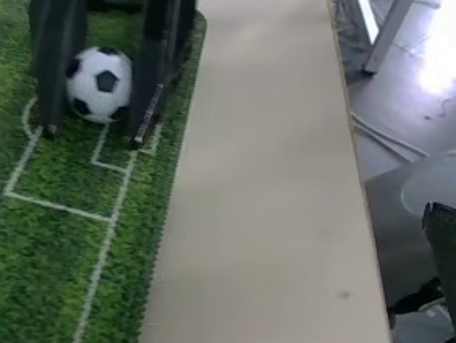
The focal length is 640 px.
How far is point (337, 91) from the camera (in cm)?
25.2
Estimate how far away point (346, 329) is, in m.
0.164
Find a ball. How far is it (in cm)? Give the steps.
Location: (101, 71)
Endpoints: (99, 47), (99, 122)
Apparent size = 122 - 47 = 75 px
Physical size ~ 2.2 cm
Distance = focal length * physical size / apparent size = 640 * 2.2 / 75 = 18.8 cm
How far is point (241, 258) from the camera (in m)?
0.176
